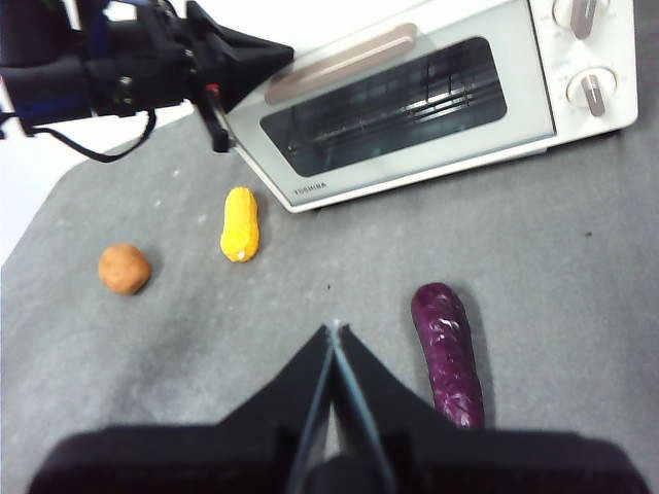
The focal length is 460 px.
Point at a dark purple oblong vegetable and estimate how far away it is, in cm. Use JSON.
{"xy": [448, 352], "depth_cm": 34.2}
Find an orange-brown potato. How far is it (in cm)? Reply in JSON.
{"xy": [125, 268], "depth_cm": 61.9}
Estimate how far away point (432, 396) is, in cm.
34.1
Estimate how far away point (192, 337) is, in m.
0.538
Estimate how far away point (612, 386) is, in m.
0.314
